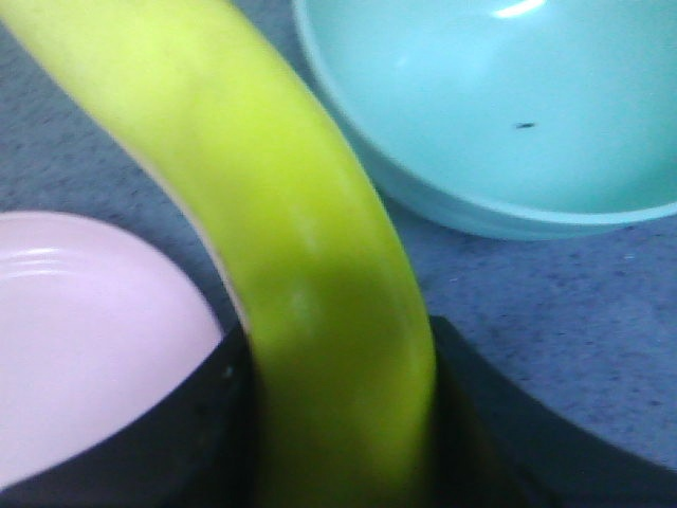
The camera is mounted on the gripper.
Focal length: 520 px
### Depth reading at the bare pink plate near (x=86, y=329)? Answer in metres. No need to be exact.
0.23 metres

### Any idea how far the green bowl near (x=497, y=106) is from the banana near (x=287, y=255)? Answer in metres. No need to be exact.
0.22 metres

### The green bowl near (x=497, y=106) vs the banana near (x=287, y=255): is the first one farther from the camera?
yes

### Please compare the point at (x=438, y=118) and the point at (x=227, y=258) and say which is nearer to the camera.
the point at (x=227, y=258)

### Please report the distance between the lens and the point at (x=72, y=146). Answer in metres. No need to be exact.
0.27 metres

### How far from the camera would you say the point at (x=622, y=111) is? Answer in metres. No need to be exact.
0.26 metres

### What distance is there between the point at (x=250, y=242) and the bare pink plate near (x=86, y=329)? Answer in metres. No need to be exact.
0.18 metres

